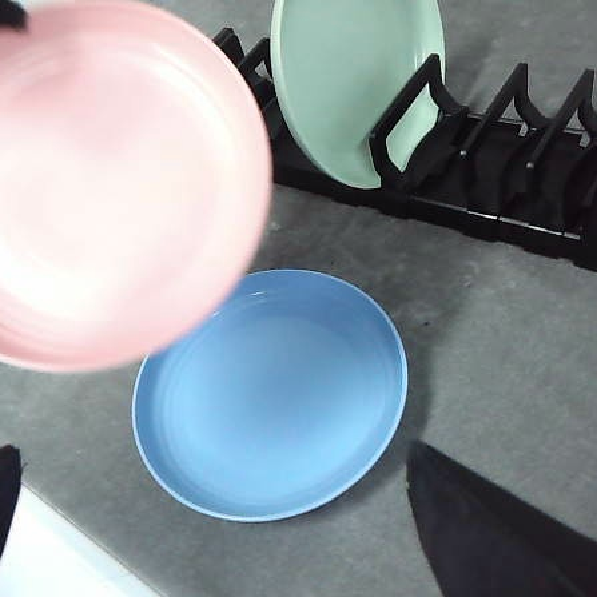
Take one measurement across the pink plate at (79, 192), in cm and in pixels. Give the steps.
Actual size ≈ 19.3 cm
Edges: (9, 31), (151, 350)
Size in pixels = √((151 − 9)² + (350 − 31)²) = 349 px
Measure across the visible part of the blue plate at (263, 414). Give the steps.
Actual size ≈ 19.2 cm
Edges: (167, 489), (382, 312)
Size in pixels = √((382 − 167)² + (489 − 312)²) = 278 px
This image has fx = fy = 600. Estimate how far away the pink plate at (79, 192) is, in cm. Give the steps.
Distance from the camera = focal length × actual size / size in pixels = 600 × 19.3 / 349 = 33.2 cm
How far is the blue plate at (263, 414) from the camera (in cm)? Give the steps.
Distance from the camera = focal length × actual size / size in pixels = 600 × 19.2 / 278 = 41.4 cm
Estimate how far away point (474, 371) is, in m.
0.403
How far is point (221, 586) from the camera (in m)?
0.378
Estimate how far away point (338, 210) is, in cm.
53.0
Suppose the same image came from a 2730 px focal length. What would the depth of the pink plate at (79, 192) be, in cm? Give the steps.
Distance from the camera = focal length × actual size / size in pixels = 2730 × 19.3 / 349 = 151.0 cm
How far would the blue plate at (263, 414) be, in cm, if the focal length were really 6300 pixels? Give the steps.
Distance from the camera = focal length × actual size / size in pixels = 6300 × 19.2 / 278 = 435.1 cm
